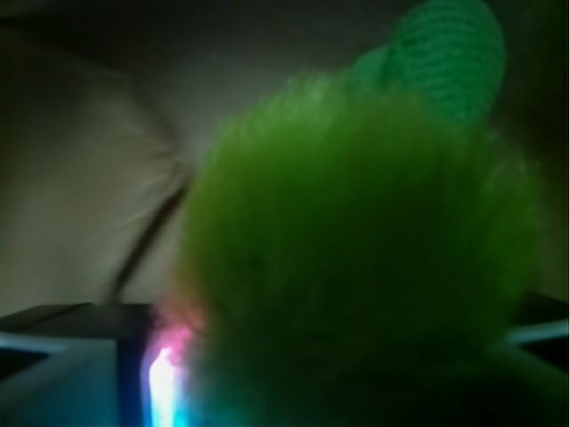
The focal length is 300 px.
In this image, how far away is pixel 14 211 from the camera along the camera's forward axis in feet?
0.250
